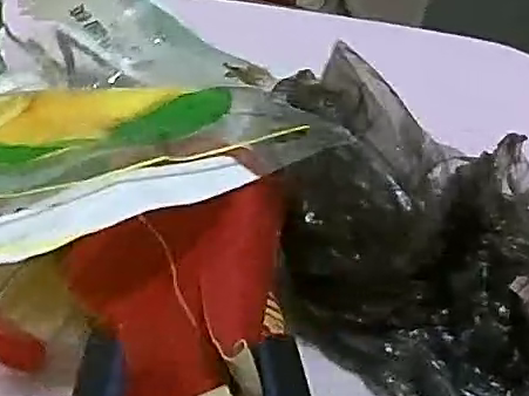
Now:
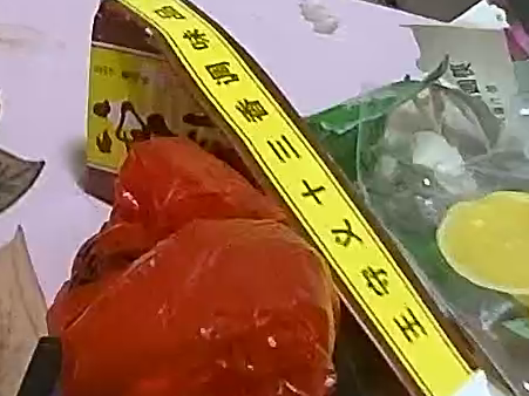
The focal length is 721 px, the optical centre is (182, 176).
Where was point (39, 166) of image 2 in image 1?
out of view
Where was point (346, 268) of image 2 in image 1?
out of view
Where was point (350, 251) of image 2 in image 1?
out of view
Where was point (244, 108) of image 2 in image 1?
out of view
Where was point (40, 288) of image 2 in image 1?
out of view
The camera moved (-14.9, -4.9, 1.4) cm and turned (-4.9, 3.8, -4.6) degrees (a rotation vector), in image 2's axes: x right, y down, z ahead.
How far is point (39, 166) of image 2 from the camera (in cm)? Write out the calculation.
In image 1: out of view, so can't triangulate
Estimated depth ≈ 20.5 cm
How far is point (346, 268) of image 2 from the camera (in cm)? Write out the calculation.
In image 1: out of view, so can't triangulate
Estimated depth ≈ 13.8 cm
